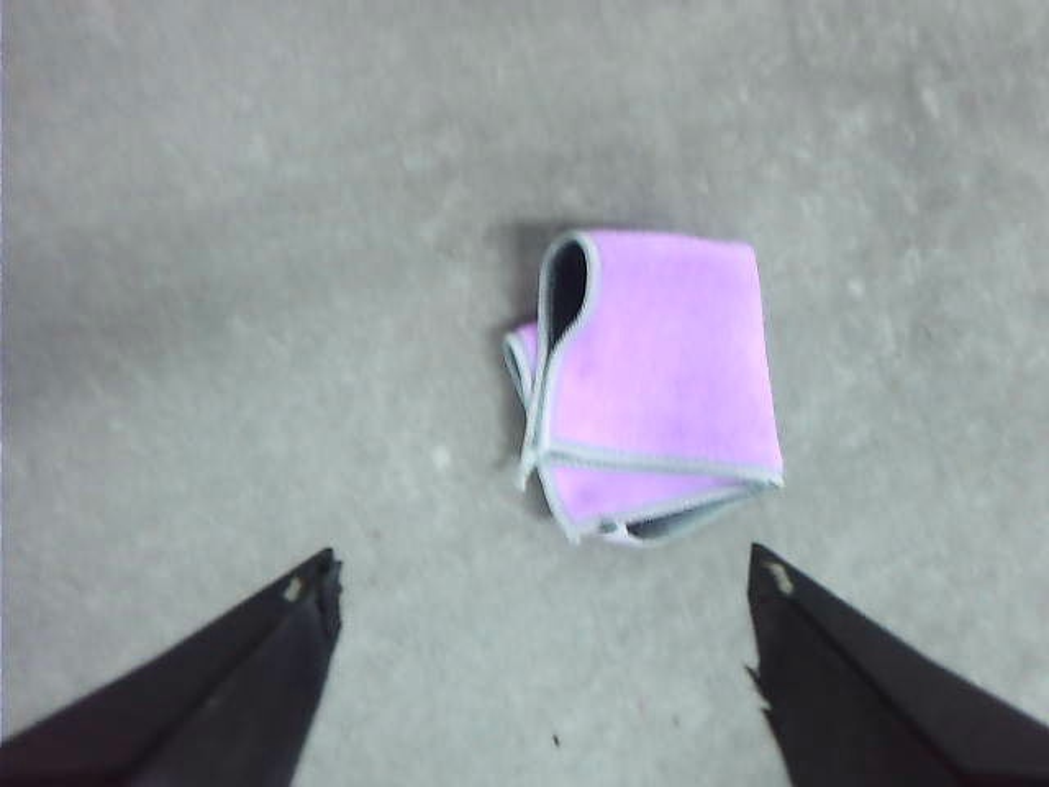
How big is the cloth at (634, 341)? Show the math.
True size ≈ 14.4 cm
Opposite edges: (621, 232), (659, 540)
Size in the image = √((659 − 621)² + (540 − 232)²) = 310 px
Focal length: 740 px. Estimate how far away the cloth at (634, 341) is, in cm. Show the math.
Distance = focal length × true size ÷ size in the image = 740 × 14.4 ÷ 310 = 34.4 cm
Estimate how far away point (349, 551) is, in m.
0.322
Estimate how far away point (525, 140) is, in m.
0.370
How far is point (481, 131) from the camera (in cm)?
36.3
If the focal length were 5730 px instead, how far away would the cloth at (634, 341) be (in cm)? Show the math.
Distance = focal length × true size ÷ size in the image = 5730 × 14.4 ÷ 310 = 266.2 cm
